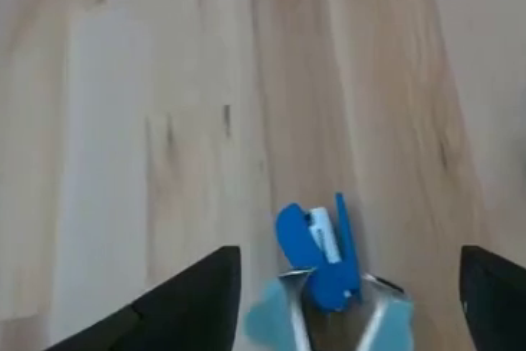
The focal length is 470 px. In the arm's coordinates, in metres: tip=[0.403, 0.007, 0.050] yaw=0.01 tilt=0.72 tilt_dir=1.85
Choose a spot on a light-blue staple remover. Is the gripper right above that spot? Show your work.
Light-blue staple remover: at (329, 344)
Going straight down, the gripper lands at: (371, 285)
Gap right in the image ≈ -0.017 m
Gap up in the image ≈ -0.018 m
Image right, in the arm's axes = (cos(yaw), sin(yaw)) = (cos(0.01), sin(0.01)) = (1.000, 0.010)
Image up, in the arm's axes = (-sin(yaw), cos(yaw)) = (-0.010, 1.000)
Move = gap right × image right + gap up × image up = -0.017 × (1.000, 0.010) + (-0.018) × (-0.010, 1.000) = (-0.017, -0.018) m
New position = tip + move = (0.403, 0.007) + (-0.017, -0.018) = (0.386, -0.011) m
Length of the move = √((-0.017)² + (-0.018)²) = 0.025 m
Lined up (within 0.02 m)? 0.025 ≥ 0.02, so no
